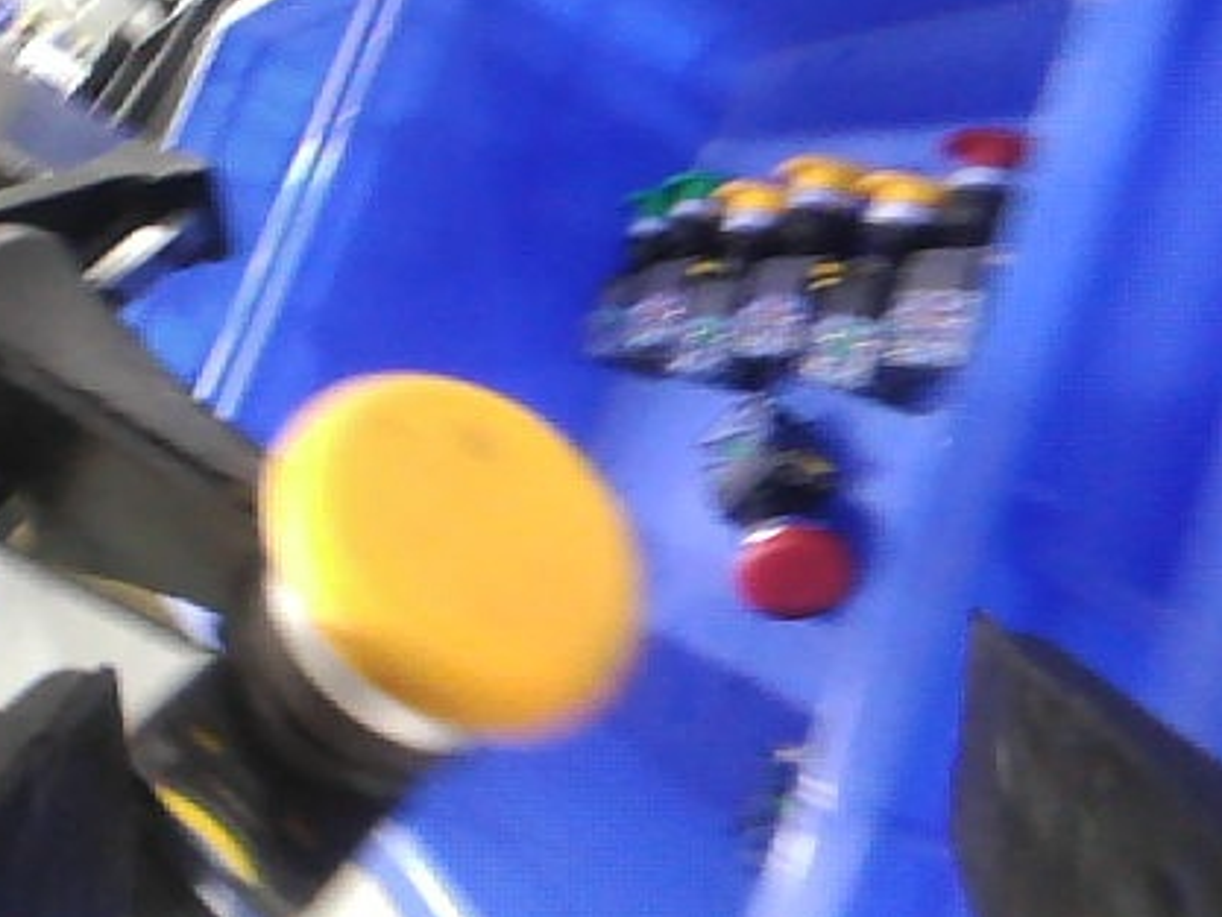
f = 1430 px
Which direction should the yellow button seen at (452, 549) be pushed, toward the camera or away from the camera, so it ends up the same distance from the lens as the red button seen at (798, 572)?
away from the camera
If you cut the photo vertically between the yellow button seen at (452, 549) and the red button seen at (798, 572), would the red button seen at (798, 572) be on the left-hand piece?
no
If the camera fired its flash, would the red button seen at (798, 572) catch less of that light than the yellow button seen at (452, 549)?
yes
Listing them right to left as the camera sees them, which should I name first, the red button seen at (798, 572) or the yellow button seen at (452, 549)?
the red button
